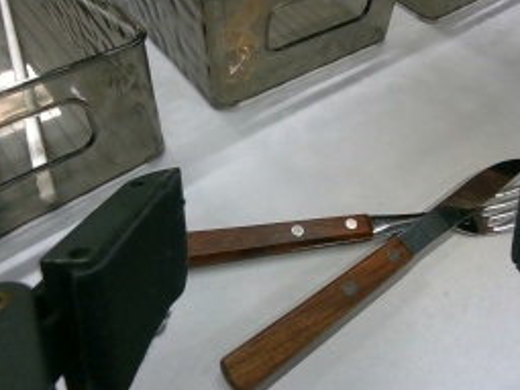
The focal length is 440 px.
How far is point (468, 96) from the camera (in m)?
0.31
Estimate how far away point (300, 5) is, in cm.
35.2
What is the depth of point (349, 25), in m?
0.30
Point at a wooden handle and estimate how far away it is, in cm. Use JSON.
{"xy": [266, 352], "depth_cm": 17.4}
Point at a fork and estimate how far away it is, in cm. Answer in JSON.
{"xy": [225, 246], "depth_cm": 20.3}
